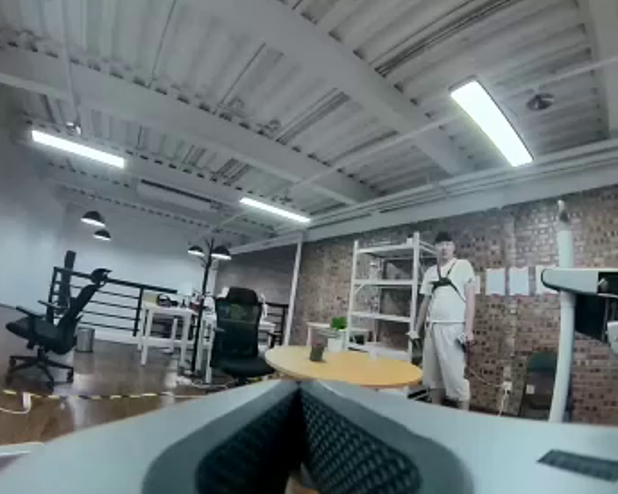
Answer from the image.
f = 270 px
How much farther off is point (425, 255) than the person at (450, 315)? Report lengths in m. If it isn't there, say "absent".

1.24 m behind.

